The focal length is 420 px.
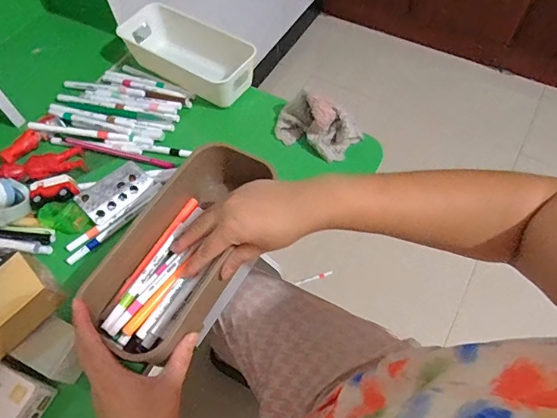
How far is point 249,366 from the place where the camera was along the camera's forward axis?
620mm

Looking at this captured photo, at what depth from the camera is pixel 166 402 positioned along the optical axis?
382 millimetres

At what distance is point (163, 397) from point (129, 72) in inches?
18.87

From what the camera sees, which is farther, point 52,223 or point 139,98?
point 139,98

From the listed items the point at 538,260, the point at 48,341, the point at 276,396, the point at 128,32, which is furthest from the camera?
the point at 128,32

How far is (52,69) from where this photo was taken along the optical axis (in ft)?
2.346

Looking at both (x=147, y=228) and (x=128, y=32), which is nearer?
(x=147, y=228)

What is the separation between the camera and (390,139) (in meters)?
1.753

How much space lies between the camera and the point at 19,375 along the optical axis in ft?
1.335

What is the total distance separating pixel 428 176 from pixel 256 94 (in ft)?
1.017

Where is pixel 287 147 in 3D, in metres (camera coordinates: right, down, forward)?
(0.013, -0.084, 0.577)

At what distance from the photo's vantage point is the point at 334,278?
1.485 m

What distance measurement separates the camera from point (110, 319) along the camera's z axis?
1.378ft

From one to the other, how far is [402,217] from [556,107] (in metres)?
1.358

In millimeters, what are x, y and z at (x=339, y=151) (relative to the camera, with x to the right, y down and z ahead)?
(80, -75, 554)

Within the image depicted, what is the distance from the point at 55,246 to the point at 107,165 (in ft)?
0.433

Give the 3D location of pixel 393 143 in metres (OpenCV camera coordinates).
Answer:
(0.482, -0.273, 1.759)

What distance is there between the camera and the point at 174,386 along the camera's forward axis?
389mm

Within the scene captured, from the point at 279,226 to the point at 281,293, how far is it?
0.270m

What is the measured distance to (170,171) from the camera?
560 mm

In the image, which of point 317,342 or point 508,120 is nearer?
point 317,342

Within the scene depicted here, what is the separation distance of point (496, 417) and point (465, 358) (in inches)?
2.52

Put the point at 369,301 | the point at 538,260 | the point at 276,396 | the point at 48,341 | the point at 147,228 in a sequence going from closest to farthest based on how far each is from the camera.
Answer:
the point at 538,260 → the point at 48,341 → the point at 147,228 → the point at 276,396 → the point at 369,301
